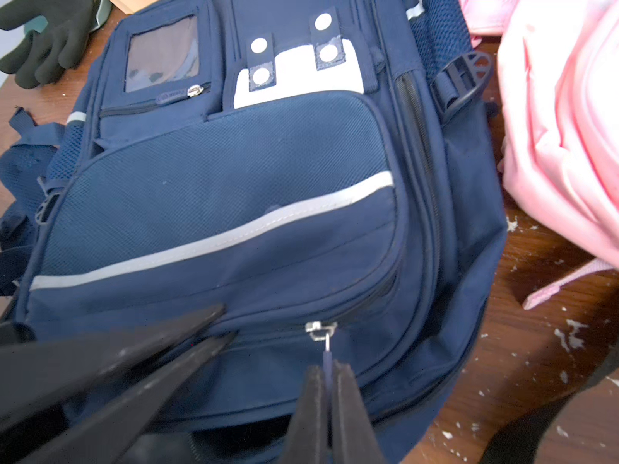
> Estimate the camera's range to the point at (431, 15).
18.8 cm.
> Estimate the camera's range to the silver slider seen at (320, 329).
13.3 cm.
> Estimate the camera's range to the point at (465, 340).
13.8 cm.
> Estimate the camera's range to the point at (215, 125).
17.4 cm.
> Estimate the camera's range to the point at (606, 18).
15.5 cm.
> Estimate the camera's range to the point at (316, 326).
12.9 cm.
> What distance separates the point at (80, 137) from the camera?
24.0 cm.
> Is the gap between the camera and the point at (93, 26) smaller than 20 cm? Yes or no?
No.
